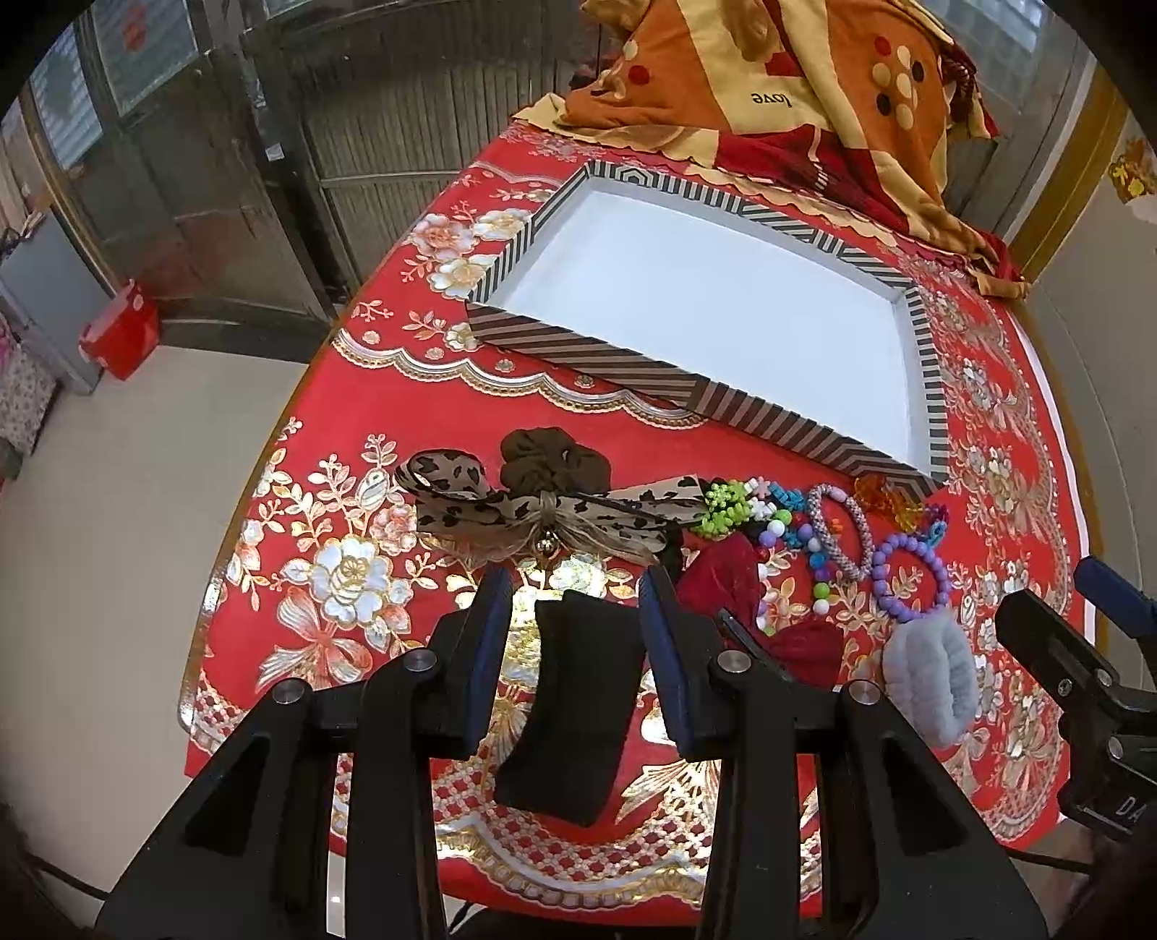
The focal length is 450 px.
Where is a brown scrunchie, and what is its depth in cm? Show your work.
Pixel: (544, 458)
Opposite edges: (506, 462), (608, 460)
Apparent span = √((608 − 506)² + (462 − 460)²) = 102 px
Actual span ≈ 5.1 cm
Distance = focal length × actual span / apparent span = 450 × 5.1 / 102 = 22.5 cm
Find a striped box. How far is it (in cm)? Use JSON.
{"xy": [512, 331], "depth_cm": 25.9}
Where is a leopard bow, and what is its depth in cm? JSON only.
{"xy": [460, 507], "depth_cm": 18.2}
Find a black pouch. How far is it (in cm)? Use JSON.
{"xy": [560, 768], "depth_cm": 15.6}
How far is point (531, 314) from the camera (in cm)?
29.4
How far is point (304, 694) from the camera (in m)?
0.07
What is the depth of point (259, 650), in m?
0.19
